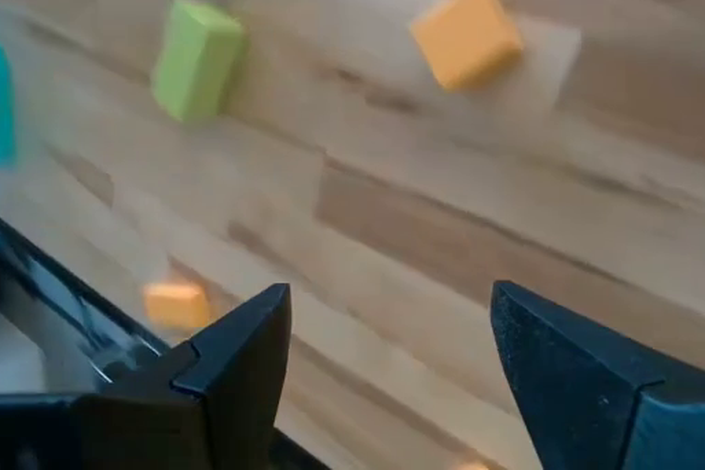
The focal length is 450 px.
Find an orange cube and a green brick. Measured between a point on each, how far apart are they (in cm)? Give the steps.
Orange cube: at (463, 32), depth ≈ 17.1 cm
Green brick: at (197, 58), depth ≈ 24.5 cm
Difference across the image ≈ 13.0 cm
Depth difference = 24.5 - 17.1 = 7.4 cm
Straight-line distance = sqrt(difference across the image^2 + depth difference^2) = sqrt(13.0^2 + 7.4^2) = 15.0 cm
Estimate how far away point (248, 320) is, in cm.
8.3
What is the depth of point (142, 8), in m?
0.293
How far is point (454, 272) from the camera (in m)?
0.236
